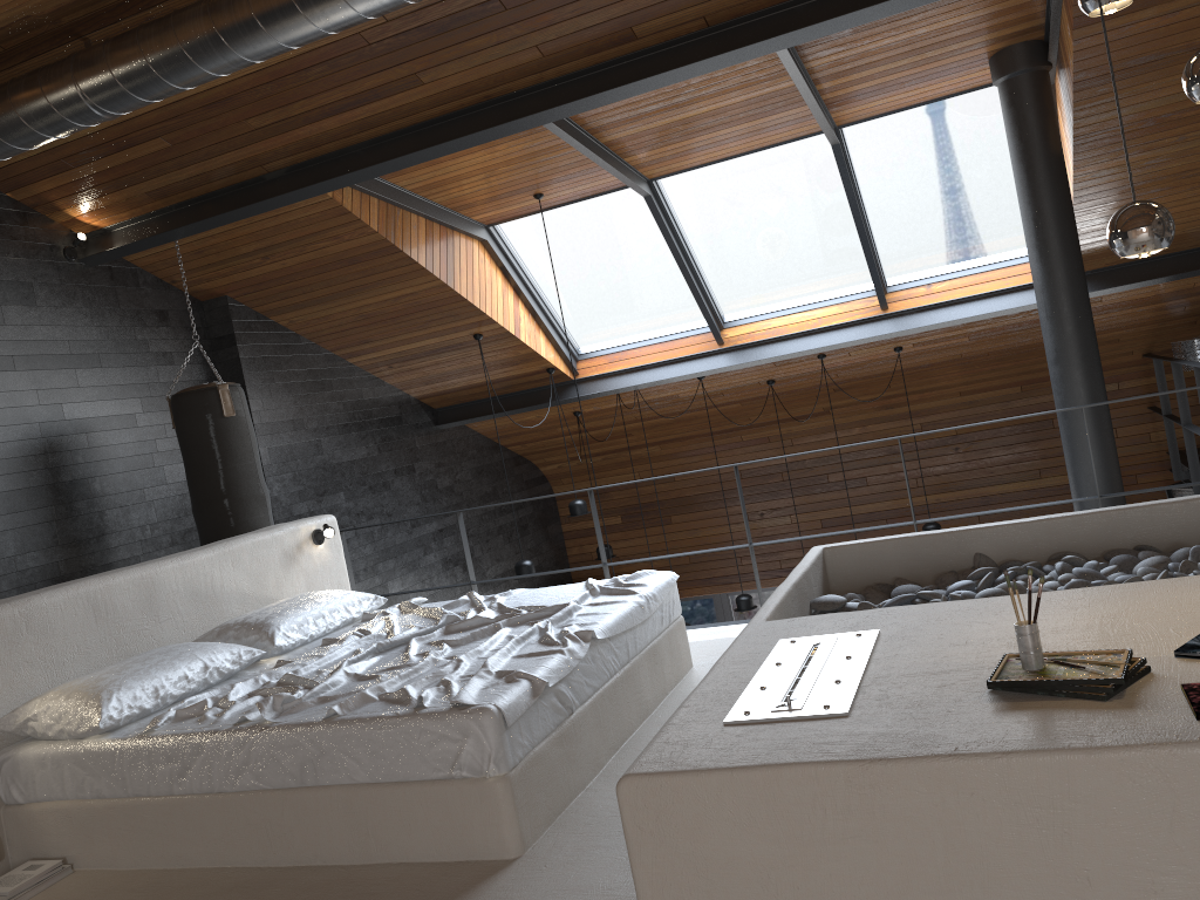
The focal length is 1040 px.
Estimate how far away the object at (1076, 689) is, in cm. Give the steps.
Opposite edges: (1004, 690), (1149, 665)
True span ≈ 33.0 cm
Apparent span = √((1149 - 1004)² + (690 - 665)²) = 147 px
Distance from the camera = focal length · true span / apparent span = 1040 · 33.0 / 147 = 233.5 cm
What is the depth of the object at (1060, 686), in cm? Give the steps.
Opposite edges: (991, 680), (1141, 678)
True span ≈ 33.7 cm
Apparent span = √((1141 - 991)² + (680 - 678)²) = 150 px
Distance from the camera = focal length · true span / apparent span = 1040 · 33.7 / 150 = 233.7 cm
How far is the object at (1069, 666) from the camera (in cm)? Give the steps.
Opposite edges: (994, 669), (1129, 665)
True span ≈ 30.0 cm
Apparent span = √((1129 - 994)² + (669 - 665)²) = 135 px
Distance from the camera = focal length · true span / apparent span = 1040 · 30.0 / 135 = 231.1 cm
